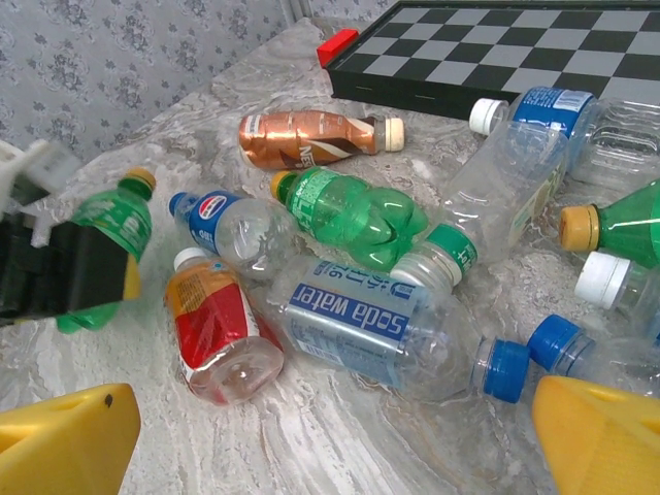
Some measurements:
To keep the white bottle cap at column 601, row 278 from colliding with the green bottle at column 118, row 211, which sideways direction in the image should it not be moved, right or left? Left.
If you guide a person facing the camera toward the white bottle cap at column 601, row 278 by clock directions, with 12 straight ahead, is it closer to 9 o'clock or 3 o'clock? 9 o'clock.
